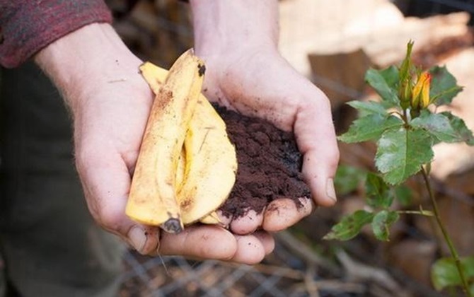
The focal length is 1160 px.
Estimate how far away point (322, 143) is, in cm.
91.9
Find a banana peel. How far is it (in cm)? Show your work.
Pixel: (165, 146)
Endpoints: (148, 224), (189, 50)
Size in the image = sqrt((189 - 148)^2 + (224 - 50)^2) = 179 px
Physical size: about 13.5 cm
Depth = focal length * physical size / size in the image = 1160 * 13.5 / 179 = 87.5 cm
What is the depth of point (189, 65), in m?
0.940
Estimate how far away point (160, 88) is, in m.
0.940
